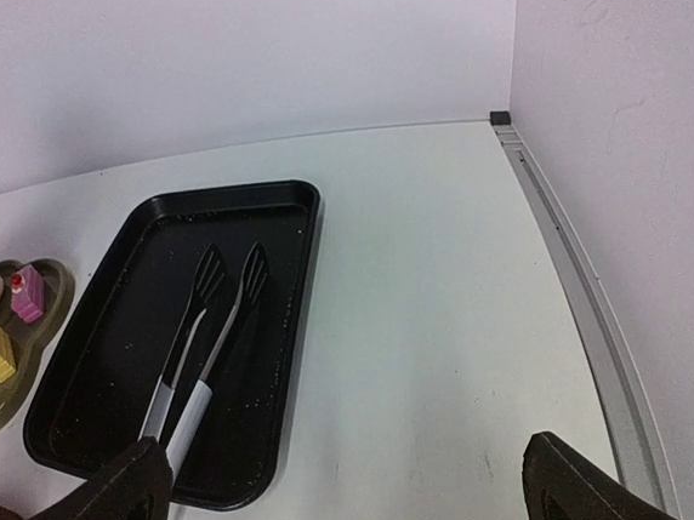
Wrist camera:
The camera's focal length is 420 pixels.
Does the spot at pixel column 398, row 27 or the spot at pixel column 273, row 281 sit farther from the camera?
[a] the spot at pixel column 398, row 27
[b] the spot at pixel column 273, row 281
a
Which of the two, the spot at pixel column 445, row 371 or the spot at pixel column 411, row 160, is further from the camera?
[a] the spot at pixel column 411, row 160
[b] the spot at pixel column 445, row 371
a
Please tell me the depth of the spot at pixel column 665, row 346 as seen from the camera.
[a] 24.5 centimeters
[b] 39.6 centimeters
a
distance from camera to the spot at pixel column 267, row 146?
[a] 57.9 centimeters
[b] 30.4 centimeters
a
